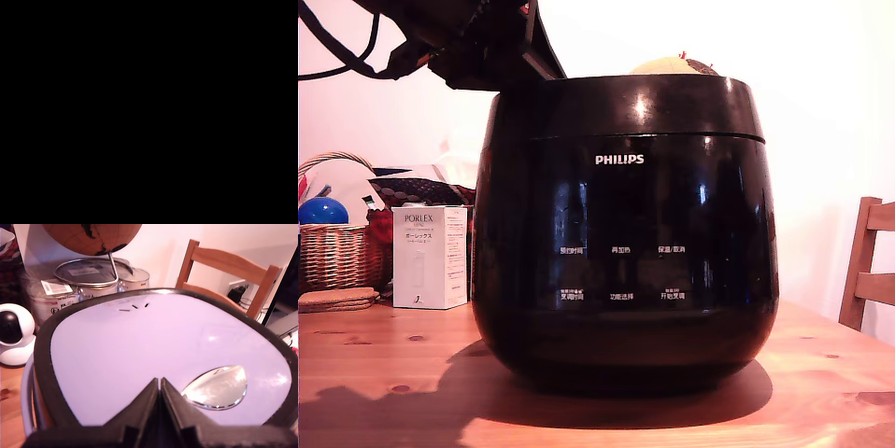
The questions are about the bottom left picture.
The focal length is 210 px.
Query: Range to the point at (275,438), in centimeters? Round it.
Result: 5
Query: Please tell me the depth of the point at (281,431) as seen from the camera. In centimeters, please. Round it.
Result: 5
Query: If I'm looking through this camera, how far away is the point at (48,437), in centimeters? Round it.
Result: 6
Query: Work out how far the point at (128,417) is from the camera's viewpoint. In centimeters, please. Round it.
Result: 9
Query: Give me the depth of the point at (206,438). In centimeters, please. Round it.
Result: 5
